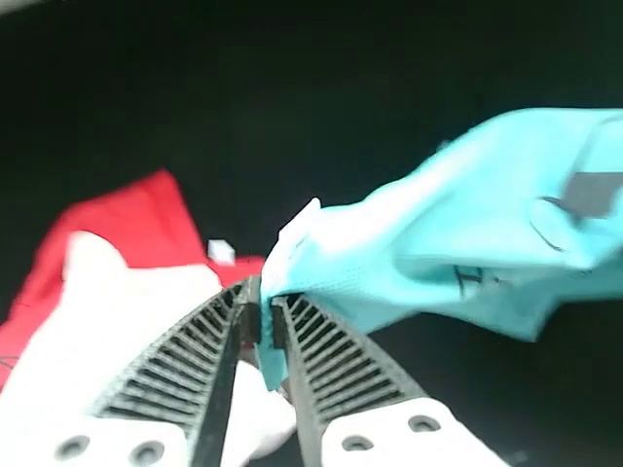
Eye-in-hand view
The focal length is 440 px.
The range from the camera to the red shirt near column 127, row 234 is 0.370 m.
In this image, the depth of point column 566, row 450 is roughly 0.294 m.
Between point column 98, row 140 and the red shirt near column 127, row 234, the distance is 0.109 m.
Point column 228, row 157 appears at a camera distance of 0.385 m.
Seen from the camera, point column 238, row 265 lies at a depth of 0.355 m.
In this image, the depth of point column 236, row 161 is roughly 0.382 m.
